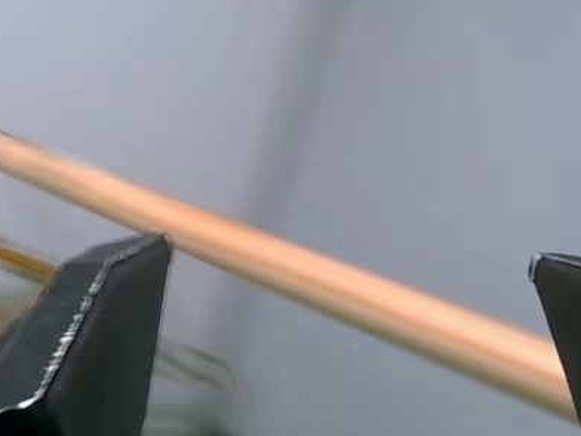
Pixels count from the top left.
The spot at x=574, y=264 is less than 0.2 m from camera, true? Yes
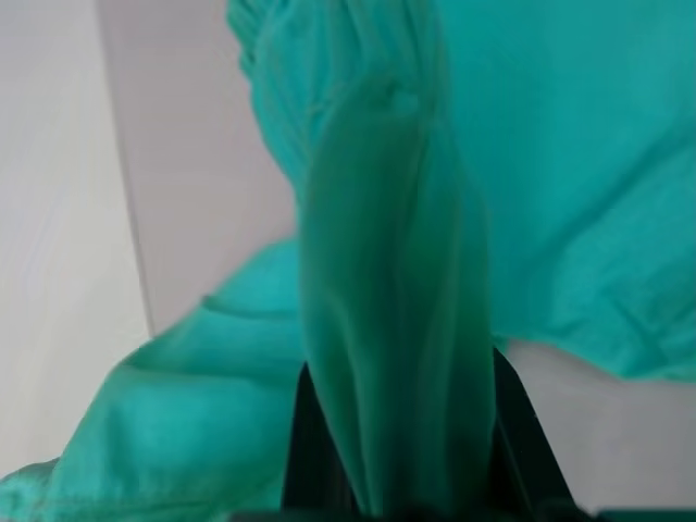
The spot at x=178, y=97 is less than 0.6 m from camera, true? Yes
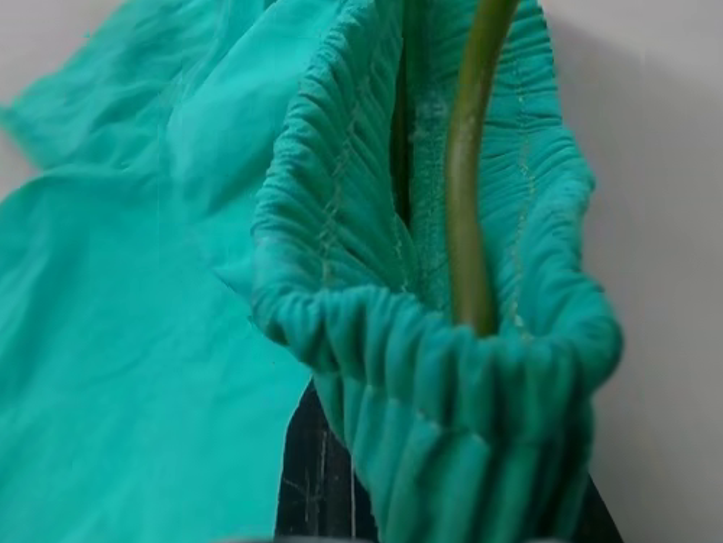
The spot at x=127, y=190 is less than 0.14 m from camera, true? No
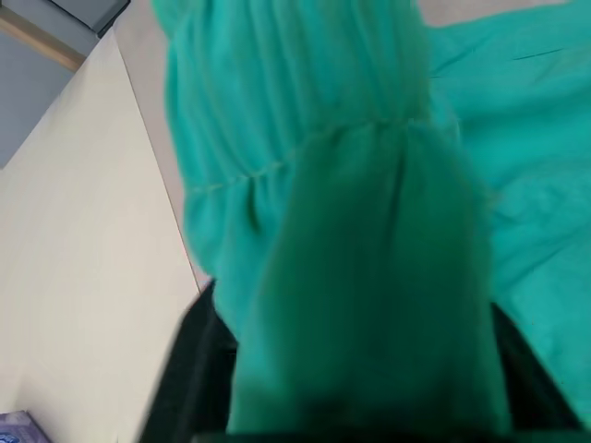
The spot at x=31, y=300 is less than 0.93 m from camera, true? Yes
